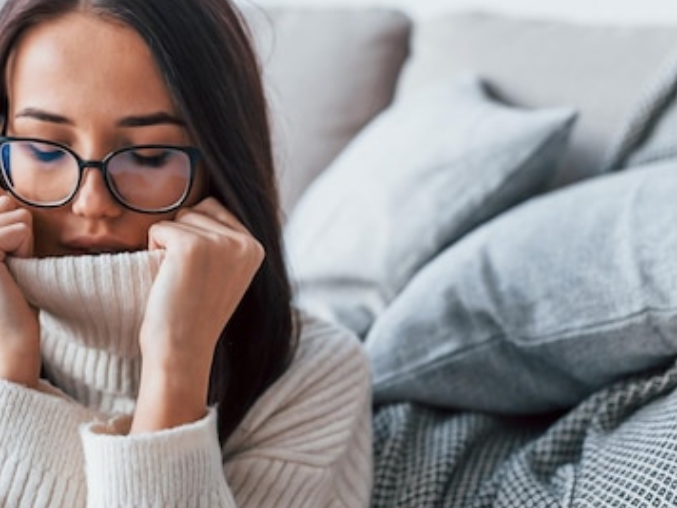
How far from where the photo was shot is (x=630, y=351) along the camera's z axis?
1280mm

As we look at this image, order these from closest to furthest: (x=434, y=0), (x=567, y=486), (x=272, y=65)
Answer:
1. (x=567, y=486)
2. (x=272, y=65)
3. (x=434, y=0)

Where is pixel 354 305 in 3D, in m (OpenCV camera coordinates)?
(0.02, 0.06, 1.62)

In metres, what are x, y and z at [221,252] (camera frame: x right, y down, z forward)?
(-0.09, 0.00, 1.01)

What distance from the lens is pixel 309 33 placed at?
205 cm

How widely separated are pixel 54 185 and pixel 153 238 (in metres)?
0.09

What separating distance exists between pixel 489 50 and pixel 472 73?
0.22 feet

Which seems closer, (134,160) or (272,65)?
(134,160)

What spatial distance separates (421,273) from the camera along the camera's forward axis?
1463 millimetres

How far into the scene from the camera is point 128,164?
1006mm

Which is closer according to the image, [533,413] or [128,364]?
[128,364]

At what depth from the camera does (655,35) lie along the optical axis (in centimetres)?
179

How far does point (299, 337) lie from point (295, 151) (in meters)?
0.84

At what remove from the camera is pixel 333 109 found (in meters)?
1.99

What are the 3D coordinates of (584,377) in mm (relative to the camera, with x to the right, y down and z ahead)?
(247, 125, 1327)

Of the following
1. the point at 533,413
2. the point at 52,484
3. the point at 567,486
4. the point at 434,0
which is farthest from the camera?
the point at 434,0

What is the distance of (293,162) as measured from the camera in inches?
78.0

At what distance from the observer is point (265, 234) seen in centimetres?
111

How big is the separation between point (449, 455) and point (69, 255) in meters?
0.46

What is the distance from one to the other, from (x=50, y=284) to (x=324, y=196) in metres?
0.76

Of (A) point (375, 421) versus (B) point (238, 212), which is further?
(A) point (375, 421)

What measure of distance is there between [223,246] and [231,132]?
0.32ft

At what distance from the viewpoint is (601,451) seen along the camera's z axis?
1.22 m
